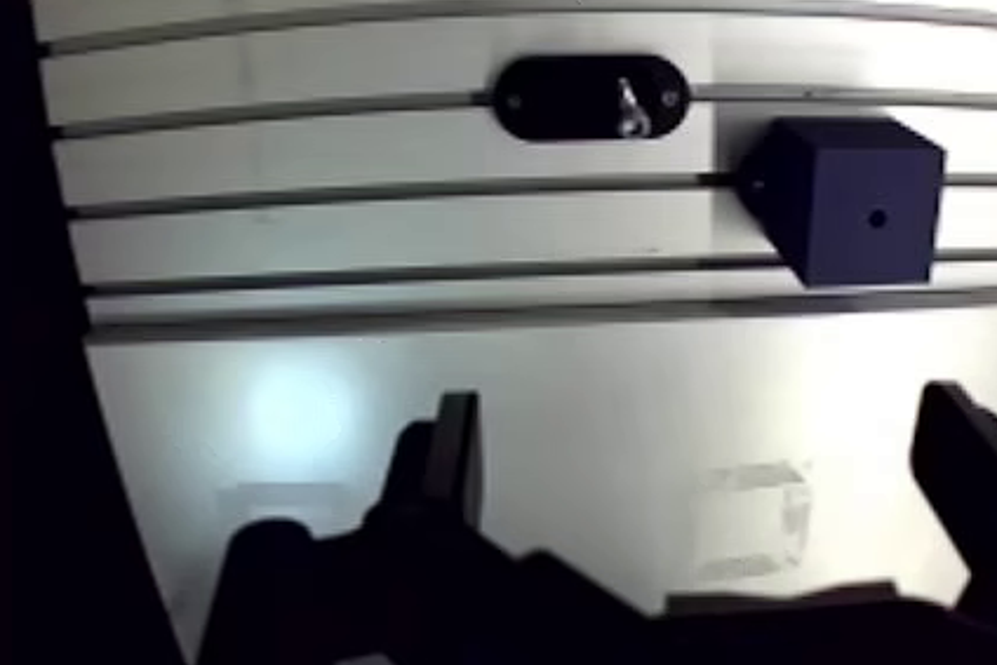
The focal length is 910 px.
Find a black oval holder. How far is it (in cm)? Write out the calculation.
Pixel: (542, 97)
Edge pixels: (485, 100), (692, 94)
Apparent span = √((692 - 485)² + (100 - 94)²) = 207 px
Real span ≈ 10.9 cm
Distance = focal length × real span / apparent span = 910 × 10.9 / 207 = 47.9 cm
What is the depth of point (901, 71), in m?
0.476
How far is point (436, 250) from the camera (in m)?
0.507
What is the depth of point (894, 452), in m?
0.580
